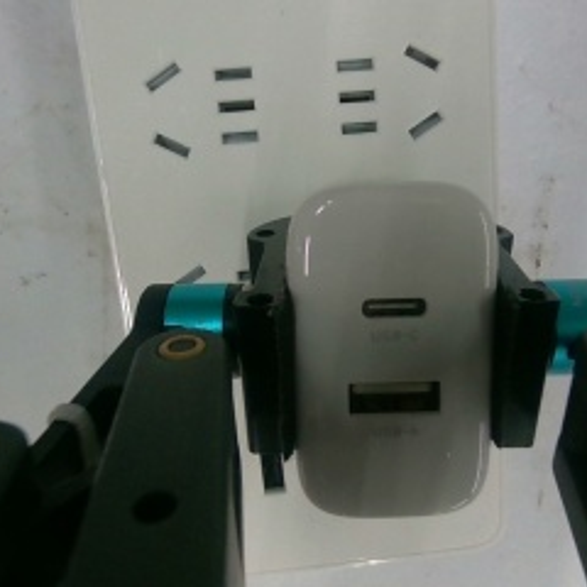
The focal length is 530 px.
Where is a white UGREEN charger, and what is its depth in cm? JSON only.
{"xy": [392, 250], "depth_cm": 8.5}
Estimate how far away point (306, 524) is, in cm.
13.0
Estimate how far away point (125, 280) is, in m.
0.12
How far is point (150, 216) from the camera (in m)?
0.11
